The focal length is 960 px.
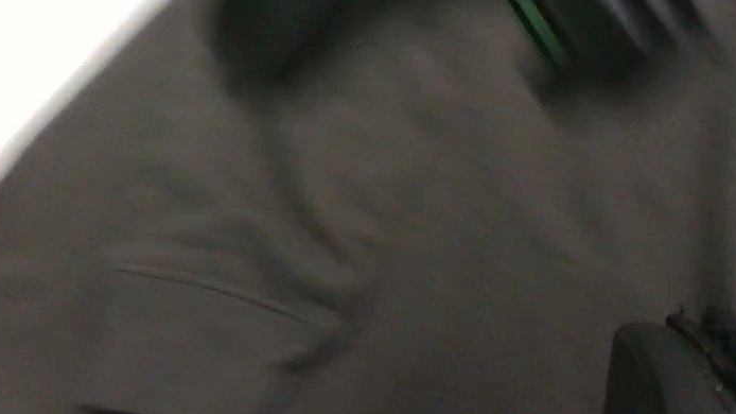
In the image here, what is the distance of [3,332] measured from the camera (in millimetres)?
409

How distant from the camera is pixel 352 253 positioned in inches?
16.11

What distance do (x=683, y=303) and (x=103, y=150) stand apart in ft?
0.85

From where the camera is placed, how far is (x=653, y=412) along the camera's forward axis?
10.1 cm

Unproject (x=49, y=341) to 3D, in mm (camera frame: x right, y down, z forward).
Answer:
(-135, 57, 406)

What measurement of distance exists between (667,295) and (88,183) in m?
0.25

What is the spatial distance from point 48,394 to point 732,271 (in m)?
0.28

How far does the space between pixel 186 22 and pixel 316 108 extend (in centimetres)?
8.3

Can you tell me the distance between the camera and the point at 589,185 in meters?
0.41

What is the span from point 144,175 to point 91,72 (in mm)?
64

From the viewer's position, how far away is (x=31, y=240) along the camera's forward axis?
42.4cm

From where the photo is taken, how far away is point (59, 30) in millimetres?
467

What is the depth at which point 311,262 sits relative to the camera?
0.41m

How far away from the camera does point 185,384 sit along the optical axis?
39.3 cm

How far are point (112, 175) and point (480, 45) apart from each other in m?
0.18

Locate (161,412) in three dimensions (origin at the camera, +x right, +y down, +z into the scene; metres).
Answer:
(-0.083, 0.083, 0.390)

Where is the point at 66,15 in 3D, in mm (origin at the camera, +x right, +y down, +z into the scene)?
(-151, -96, 470)

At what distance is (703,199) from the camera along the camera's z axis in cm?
40.6
